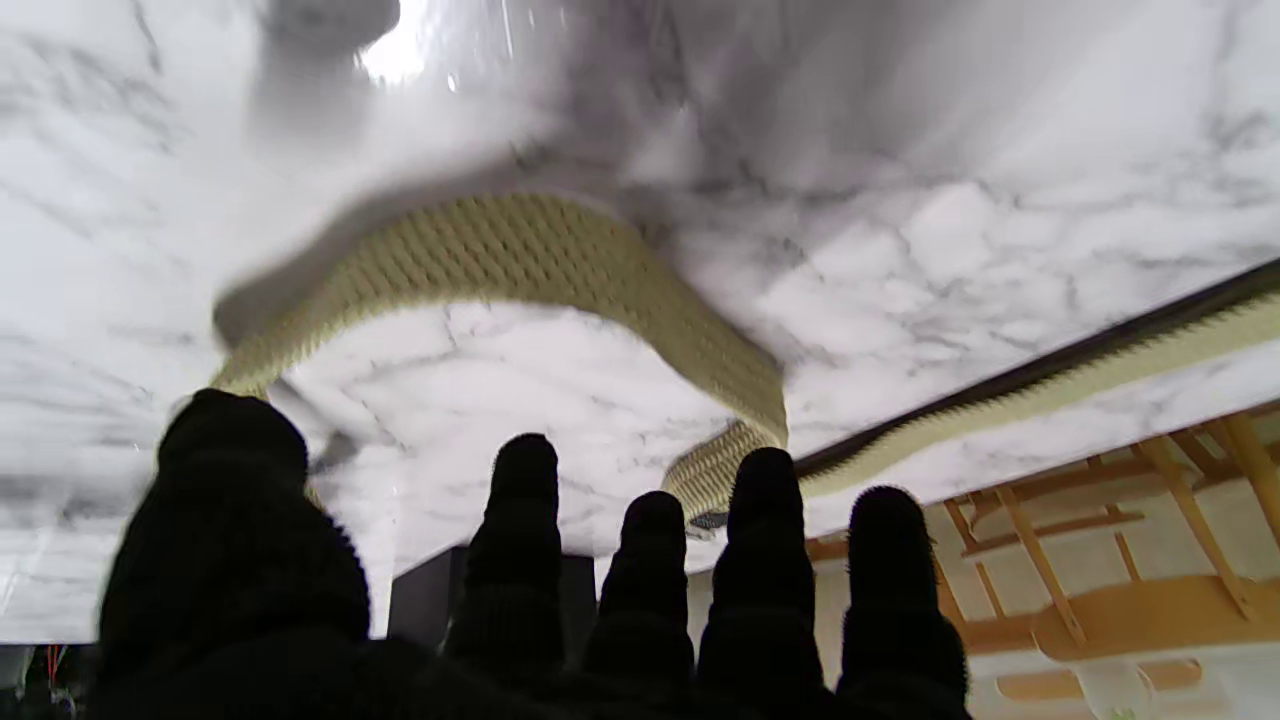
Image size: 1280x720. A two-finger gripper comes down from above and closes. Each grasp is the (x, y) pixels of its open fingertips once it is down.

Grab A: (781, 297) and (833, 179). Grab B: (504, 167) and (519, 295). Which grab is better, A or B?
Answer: B

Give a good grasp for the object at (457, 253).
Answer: [[630, 345], [696, 235]]

